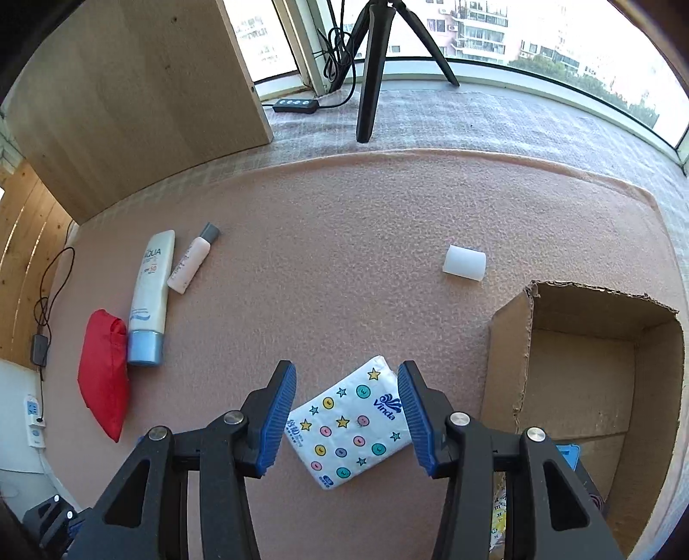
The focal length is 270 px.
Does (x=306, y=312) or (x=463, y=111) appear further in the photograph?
(x=463, y=111)

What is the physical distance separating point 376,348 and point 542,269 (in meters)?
0.148

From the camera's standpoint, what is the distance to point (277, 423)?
8.5 centimetres

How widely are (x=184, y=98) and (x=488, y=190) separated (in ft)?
1.136

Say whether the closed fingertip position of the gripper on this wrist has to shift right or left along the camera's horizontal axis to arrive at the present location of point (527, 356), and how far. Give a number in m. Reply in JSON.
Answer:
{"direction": "right", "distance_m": 0.079}

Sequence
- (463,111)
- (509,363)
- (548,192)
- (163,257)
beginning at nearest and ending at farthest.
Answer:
(509,363)
(548,192)
(163,257)
(463,111)

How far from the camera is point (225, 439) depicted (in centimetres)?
6.5

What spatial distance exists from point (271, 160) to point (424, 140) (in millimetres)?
168

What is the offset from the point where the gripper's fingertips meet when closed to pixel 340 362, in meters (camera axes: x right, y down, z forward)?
(-0.005, 0.007, 0.049)

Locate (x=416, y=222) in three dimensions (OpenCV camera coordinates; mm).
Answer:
(56, -61, 201)

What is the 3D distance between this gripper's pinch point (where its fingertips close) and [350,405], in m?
0.026

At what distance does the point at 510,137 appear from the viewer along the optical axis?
0.220 meters

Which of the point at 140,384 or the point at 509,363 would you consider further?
the point at 140,384

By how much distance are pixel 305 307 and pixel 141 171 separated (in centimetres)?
36.4

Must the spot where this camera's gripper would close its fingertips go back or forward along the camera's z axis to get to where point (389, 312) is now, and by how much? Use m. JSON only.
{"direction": "forward", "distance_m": 0.053}

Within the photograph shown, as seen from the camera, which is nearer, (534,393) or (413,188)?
(534,393)

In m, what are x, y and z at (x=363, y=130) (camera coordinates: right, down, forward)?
(0.018, -0.174, 0.235)

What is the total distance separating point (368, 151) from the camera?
230 mm

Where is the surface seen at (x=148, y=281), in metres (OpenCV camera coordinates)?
(-0.194, -0.017, 0.207)

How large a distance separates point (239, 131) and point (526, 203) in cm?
32.0

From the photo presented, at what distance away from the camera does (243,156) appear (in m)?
0.275

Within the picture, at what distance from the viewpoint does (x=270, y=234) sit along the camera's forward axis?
0.731ft

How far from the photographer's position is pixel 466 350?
0.164 metres

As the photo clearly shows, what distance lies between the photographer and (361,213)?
0.212 metres

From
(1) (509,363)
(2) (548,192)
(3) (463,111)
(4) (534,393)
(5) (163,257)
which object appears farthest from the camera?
(3) (463,111)

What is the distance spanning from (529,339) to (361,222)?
15.4cm

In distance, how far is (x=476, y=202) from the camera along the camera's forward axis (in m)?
0.197
